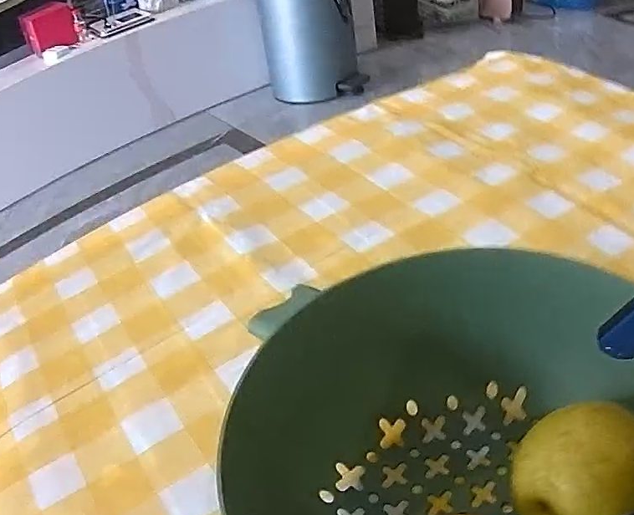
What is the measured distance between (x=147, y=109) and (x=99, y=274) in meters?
1.304

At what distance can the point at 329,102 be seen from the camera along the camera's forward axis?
5.467 feet

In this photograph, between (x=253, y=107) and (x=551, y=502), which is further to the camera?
(x=253, y=107)

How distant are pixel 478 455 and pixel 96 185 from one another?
4.641 ft

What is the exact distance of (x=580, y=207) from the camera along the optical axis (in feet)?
1.401

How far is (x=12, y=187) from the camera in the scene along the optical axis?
1507 mm

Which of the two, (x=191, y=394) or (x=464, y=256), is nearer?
(x=464, y=256)

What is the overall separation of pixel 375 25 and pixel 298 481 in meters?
1.980

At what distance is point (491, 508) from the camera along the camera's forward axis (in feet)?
0.829

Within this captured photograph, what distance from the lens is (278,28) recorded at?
1.575 m

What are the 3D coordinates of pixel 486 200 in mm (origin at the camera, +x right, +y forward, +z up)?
(122, 447, 44)

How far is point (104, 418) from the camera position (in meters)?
0.334

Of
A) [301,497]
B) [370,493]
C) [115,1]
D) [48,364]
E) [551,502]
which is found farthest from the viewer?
[115,1]

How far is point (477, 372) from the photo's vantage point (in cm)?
29.5

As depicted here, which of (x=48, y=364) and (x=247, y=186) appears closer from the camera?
(x=48, y=364)

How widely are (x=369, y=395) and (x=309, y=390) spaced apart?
37 mm

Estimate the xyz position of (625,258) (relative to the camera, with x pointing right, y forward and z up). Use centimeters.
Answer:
(20.1, 37.6, 0.6)

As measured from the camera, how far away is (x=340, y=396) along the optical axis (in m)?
0.274

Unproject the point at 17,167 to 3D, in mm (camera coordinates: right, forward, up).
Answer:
(-776, 1493, 263)

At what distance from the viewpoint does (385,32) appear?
2019 mm

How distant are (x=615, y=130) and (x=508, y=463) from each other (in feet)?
1.236

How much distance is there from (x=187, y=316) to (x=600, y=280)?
9.87 inches

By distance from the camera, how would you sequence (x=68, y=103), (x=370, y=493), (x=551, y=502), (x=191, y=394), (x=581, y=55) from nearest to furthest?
(x=551, y=502), (x=370, y=493), (x=191, y=394), (x=68, y=103), (x=581, y=55)
